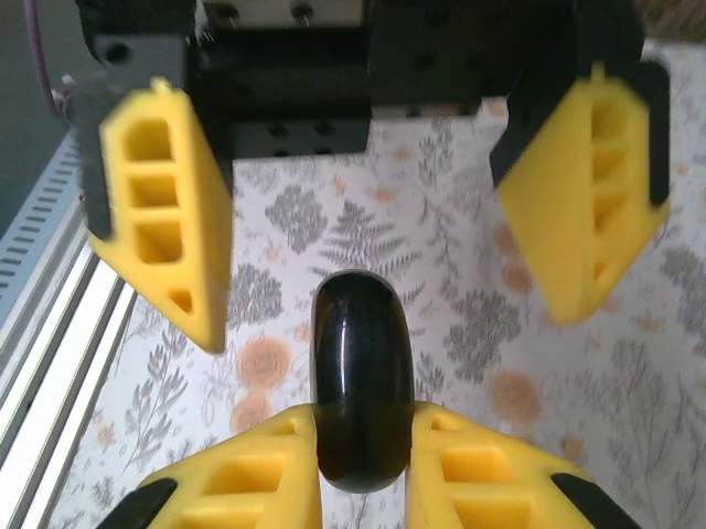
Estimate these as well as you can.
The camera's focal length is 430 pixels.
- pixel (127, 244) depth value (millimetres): 98
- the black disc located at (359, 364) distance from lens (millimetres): 80
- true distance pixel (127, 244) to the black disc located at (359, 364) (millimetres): 60
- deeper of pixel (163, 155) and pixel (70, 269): pixel (70, 269)
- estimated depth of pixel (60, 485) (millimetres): 283
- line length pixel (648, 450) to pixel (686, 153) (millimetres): 343
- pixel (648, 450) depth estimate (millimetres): 318
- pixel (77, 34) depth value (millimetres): 509
